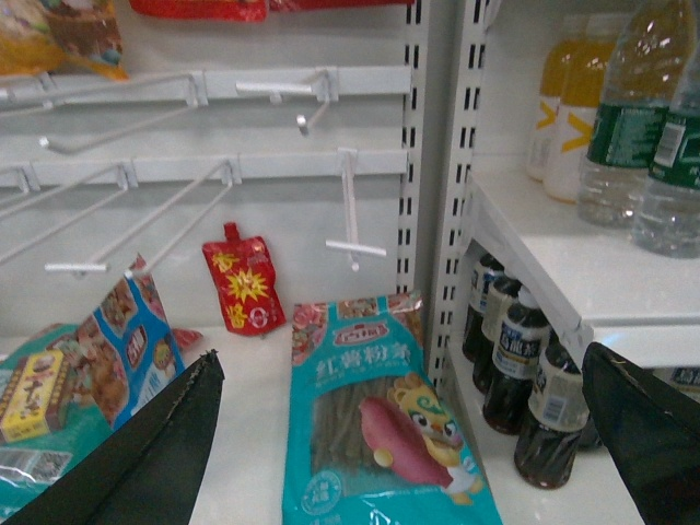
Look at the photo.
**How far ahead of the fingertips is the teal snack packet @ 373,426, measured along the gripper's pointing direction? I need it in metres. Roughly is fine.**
0.24m

